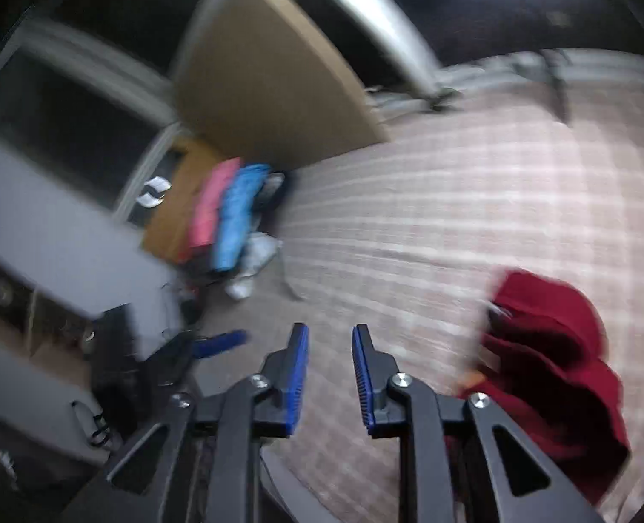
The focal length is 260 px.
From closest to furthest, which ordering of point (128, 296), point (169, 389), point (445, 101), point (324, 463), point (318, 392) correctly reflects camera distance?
point (169, 389) < point (324, 463) < point (318, 392) < point (445, 101) < point (128, 296)

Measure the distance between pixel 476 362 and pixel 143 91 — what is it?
1134 millimetres

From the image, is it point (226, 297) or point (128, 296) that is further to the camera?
point (128, 296)

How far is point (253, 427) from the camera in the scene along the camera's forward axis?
2.58 inches

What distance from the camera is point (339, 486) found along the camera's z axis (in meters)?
0.215

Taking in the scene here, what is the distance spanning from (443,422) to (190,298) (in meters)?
0.706

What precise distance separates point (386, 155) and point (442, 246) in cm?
22.4

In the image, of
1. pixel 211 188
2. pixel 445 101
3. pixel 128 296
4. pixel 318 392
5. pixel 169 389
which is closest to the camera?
pixel 169 389

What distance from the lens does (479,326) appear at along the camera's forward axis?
8.91 inches

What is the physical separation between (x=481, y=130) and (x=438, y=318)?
1.028 ft

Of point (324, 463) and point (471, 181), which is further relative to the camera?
point (471, 181)

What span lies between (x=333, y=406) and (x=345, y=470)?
0.270 ft

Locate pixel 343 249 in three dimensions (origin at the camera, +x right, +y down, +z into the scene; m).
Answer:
(0.033, -0.018, 0.394)

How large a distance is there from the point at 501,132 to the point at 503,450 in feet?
1.403

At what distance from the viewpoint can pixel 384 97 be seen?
18.61 inches

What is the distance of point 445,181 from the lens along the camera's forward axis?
0.334 metres

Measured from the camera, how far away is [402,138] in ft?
1.421

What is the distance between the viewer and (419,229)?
0.329 meters

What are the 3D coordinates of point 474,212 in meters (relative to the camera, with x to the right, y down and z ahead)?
(0.191, -0.061, 0.286)

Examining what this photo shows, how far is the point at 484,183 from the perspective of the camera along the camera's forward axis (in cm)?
29.1

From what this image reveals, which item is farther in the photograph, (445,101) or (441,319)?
(445,101)

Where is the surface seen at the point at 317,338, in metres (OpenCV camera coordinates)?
(-0.006, 0.103, 0.341)

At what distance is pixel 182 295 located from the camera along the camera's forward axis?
0.688m
